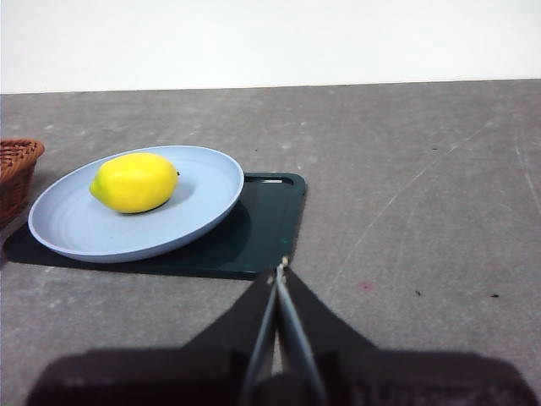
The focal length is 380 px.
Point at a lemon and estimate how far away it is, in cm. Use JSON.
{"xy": [136, 182], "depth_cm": 34.2}
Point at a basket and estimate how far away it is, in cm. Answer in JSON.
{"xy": [19, 154], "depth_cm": 38.0}
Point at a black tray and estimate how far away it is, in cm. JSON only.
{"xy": [252, 238], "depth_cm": 33.8}
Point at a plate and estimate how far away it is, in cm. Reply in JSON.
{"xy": [68, 220], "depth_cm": 36.4}
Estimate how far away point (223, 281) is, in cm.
30.3
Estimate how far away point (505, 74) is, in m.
0.674
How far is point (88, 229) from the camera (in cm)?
35.3
